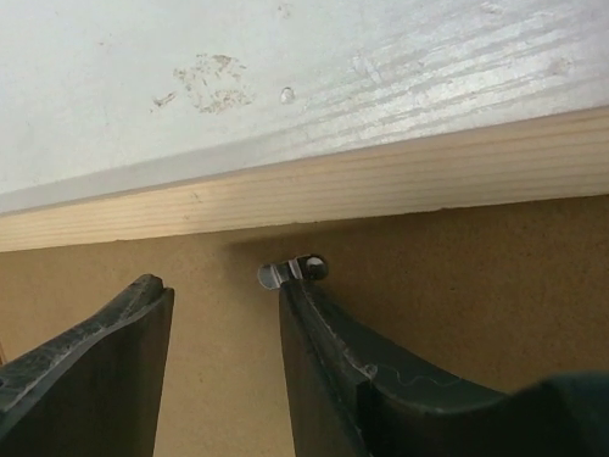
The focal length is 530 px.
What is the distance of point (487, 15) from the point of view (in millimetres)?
122

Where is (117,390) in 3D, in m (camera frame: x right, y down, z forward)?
(-0.031, 0.027, 0.086)

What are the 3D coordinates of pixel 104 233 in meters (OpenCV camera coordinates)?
(-0.070, 0.002, 0.178)

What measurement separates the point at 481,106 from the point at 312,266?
0.06 meters

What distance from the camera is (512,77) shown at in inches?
4.83

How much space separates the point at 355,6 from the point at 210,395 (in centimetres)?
13.3

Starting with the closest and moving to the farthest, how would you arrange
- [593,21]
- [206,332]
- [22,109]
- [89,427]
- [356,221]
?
[89,427] → [593,21] → [356,221] → [206,332] → [22,109]

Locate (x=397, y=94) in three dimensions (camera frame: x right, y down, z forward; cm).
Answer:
(2.3, -3.3, 13.5)

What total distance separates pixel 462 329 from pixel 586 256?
32 millimetres

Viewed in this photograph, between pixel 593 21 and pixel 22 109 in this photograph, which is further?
pixel 22 109

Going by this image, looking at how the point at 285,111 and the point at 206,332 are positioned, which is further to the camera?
the point at 206,332

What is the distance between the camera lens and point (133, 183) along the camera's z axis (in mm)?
189

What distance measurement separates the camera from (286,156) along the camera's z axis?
0.509 ft

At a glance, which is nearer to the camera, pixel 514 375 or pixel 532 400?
pixel 532 400

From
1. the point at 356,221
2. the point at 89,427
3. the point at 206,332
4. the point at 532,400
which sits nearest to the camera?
the point at 532,400

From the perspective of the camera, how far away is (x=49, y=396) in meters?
0.06

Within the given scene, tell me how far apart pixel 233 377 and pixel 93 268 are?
7.0 cm

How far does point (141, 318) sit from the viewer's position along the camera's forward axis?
10.6cm

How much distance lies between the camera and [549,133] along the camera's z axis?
0.11 meters

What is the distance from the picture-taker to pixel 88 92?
0.615ft

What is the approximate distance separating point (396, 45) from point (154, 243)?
99mm

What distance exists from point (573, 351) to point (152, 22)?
0.15 meters

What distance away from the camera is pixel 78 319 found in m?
0.21
